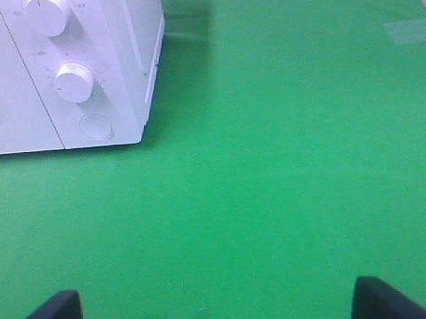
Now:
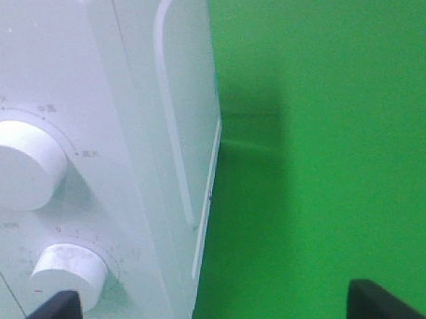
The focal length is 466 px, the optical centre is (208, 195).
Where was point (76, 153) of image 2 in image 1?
[74, 5]
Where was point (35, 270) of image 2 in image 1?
[57, 76]
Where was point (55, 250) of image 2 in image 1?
[66, 66]
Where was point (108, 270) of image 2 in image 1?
[95, 79]
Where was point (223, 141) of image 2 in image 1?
[166, 33]
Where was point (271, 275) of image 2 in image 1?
[195, 106]
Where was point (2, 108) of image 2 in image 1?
out of view
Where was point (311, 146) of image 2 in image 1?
[228, 33]
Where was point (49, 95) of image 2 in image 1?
out of view
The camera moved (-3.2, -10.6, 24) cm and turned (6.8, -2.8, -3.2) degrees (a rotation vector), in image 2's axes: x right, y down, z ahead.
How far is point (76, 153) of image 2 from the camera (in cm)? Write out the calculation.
Same point in image 1: (74, 5)
Lens distortion: small
Corrected for the turn = (74, 5) rotated by (-6.8, 2.8, 3.2) degrees = (112, 63)
Disparity in y = 63 - 153 = -90 px
Pixels from centre = 63 - 195 = -132 px
Depth = (focal length * move down - pixels from centre * move ahead) / disparity = (466 * (-10.6) - (-132) * 24) / (-90) = (-4939.6 - (-3168)) / (-90) = -1771.6 / (-90) = 19.7 cm
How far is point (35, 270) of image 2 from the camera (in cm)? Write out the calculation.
Same point in image 1: (57, 76)
Lens distortion: small
Corrected for the turn = (57, 76) rotated by (-6.8, 2.8, 3.2) degrees = (90, 127)
Disparity in y = 127 - 270 = -143 px
Pixels from centre = 127 - 195 = -68 px
Depth = (focal length * move down - pixels from centre * move ahead) / disparity = (466 * (-10.6) - (-68) * 24) / (-143) = (-4939.6 - (-1632)) / (-143) = -3307.6 / (-143) = 23.1 cm
